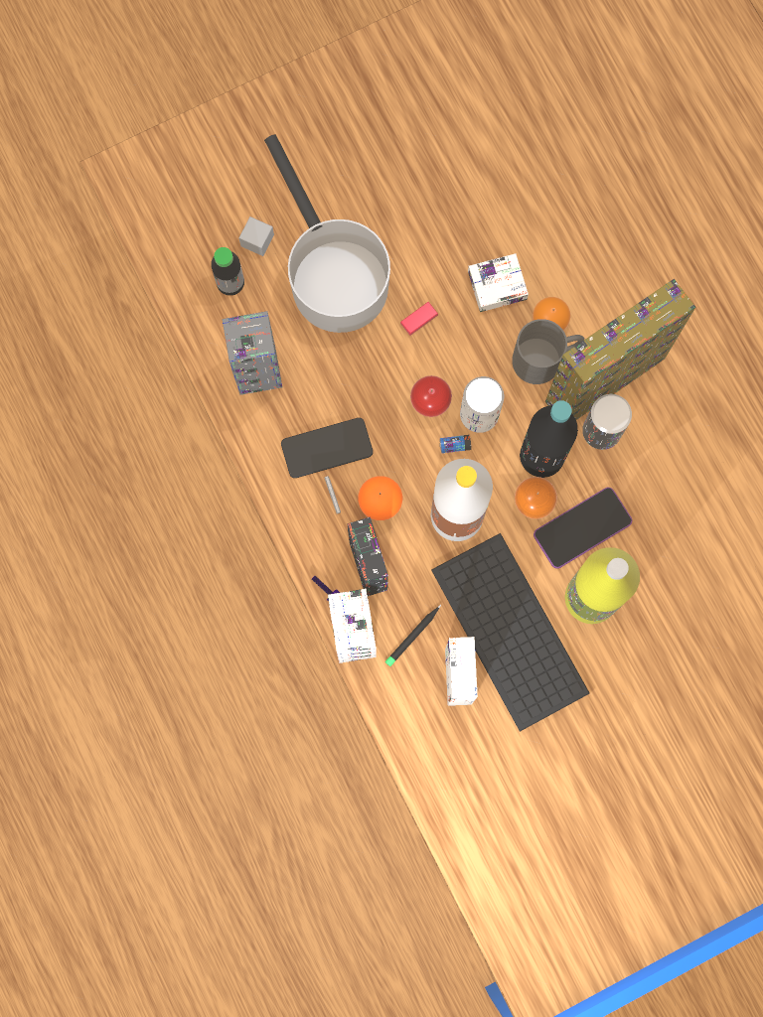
Q: From the camera's point of view, how much farther is the surface at (x=205, y=95) than the surface at (x=480, y=397) in feet?
A: approximately 3.6 ft
Q: Based on this photo, what's the distance between the phone at (x=327, y=447) and the bottle at (x=461, y=499) in feet?
A: approximately 1.2 ft
Q: Seen from the camera, which is farther off, the surface at (x=335, y=1010) or the can at (x=607, y=421)?
A: the surface at (x=335, y=1010)
Q: which one closer to camera, the surface at (x=153, y=947) or the phone at (x=327, y=447)?
A: the phone at (x=327, y=447)
Q: For the log: distance between the surface at (x=179, y=82) and the can at (x=607, y=421) in feet?
A: approximately 5.3 ft
Q: Camera distance of the bottle at (x=461, y=499) in feet?
A: approximately 8.0 ft
